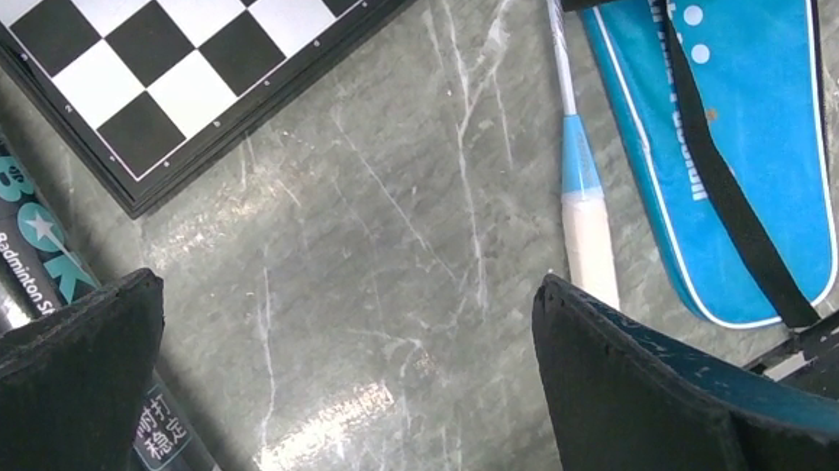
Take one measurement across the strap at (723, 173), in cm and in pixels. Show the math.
Real size: about 19.0 cm
Opposite edges: (668, 57), (799, 330)
Size in the image = sqrt((799 - 668)^2 + (330 - 57)^2) = 303 px
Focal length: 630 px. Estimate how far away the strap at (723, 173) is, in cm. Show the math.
Depth = focal length * real size / size in the image = 630 * 19.0 / 303 = 39.5 cm
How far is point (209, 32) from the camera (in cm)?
34.5
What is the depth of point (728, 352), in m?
0.403
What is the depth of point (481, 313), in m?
0.385
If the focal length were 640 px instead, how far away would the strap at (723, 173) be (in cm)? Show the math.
Depth = focal length * real size / size in the image = 640 * 19.0 / 303 = 40.1 cm
